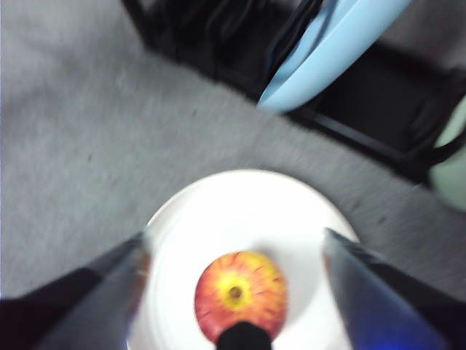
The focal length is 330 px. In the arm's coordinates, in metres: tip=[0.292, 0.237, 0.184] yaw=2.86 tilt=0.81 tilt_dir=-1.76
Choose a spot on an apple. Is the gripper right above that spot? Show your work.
Apple: pixel (242, 287)
Going straight down, the gripper lands at: (251, 274)
Offset right in the picture: about -0.007 m
Offset up in the picture: about -0.008 m
Picture right, in the arm's axes = (cos(yaw), sin(yaw)) = (cos(2.86), sin(2.86)) = (-0.961, 0.278)
Picture up, in the arm's axes = (-sin(yaw), cos(yaw)) = (-0.278, -0.961)
Move = offset right * picture right + offset up * picture up = -0.007 * (-0.961, 0.278) + (-0.008) * (-0.278, -0.961) = (0.009, 0.006) m
Goal = tip + move = (0.292, 0.237) + (0.009, 0.006) = (0.301, 0.243) m
Length of the move = sqrt(0.009^2 + 0.006^2) = 0.011 m
Lined up (within 0.02 m)? 0.011 < 0.02, so yes
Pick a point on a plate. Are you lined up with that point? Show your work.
Plate: pixel (267, 213)
Going straight down, the gripper lands at: (251, 274)
Offset right in the picture: about 0.011 m
Offset up in the picture: about 0.062 m
Picture right, in the arm's axes = (cos(yaw), sin(yaw)) = (cos(2.86), sin(2.86)) = (-0.961, 0.278)
Picture up, in the arm's axes = (-sin(yaw), cos(yaw)) = (-0.278, -0.961)
Move = offset right * picture right + offset up * picture up = 0.011 * (-0.961, 0.278) + 0.062 * (-0.278, -0.961) = (-0.028, -0.057) m
Goal = tip + move = (0.292, 0.237) + (-0.028, -0.057) = (0.264, 0.180) m
Length of the move = sqrt((-0.028)^2 + (-0.057)^2) = 0.064 m
Lined up (within 0.02 m)? 0.064 >= 0.02, so no
